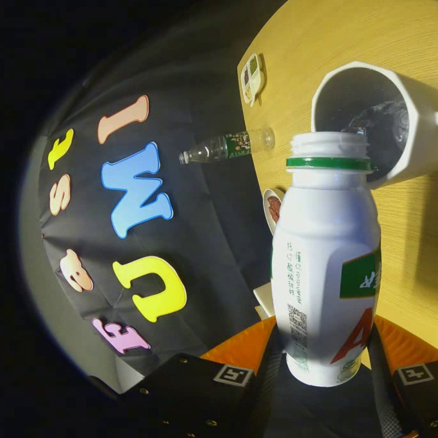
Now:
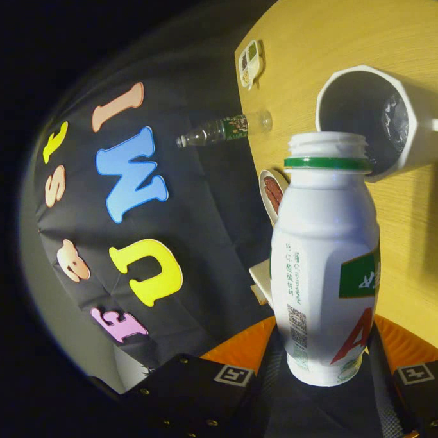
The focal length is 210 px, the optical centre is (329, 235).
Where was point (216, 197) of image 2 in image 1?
[221, 216]
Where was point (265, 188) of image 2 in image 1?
[269, 208]
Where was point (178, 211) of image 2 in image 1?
[183, 230]
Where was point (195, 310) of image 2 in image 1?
[198, 328]
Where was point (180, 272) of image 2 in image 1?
[184, 291]
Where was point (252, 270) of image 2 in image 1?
[256, 291]
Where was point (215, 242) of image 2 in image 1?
[219, 261]
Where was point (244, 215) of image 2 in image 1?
[249, 235]
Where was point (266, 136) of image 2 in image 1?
[269, 154]
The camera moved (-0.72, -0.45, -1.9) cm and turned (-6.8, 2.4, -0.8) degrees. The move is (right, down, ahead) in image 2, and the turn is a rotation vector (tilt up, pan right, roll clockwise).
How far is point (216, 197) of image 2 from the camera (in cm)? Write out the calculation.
Same point in image 1: (221, 216)
Lens distortion: too large to triangulate
Estimated depth ≈ 67.9 cm
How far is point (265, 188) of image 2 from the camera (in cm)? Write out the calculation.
Same point in image 1: (269, 208)
Lens distortion: too large to triangulate
Estimated depth ≈ 57.5 cm
